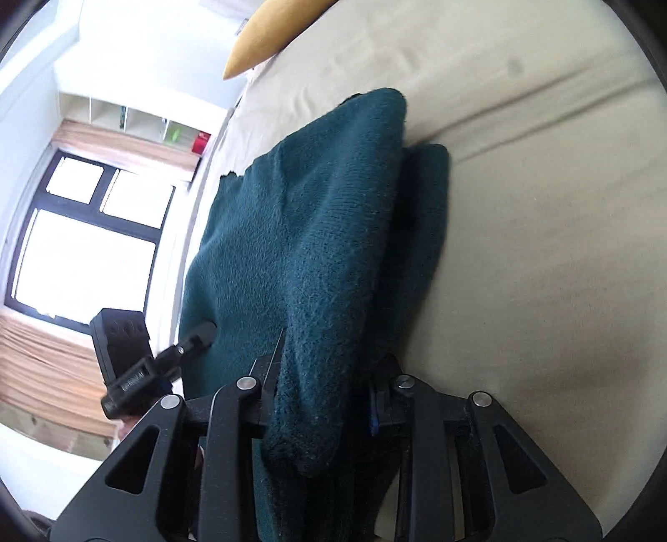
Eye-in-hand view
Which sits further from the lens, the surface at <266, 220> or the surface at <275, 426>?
the surface at <266, 220>
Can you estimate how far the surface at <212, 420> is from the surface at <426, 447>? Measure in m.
0.060 meters
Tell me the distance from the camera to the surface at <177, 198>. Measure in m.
2.377 meters
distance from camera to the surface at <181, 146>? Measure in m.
2.248 meters
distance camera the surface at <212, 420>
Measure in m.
0.061 meters
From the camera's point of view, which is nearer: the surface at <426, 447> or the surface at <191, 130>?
the surface at <426, 447>
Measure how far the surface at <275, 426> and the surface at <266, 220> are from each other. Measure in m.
0.117 meters
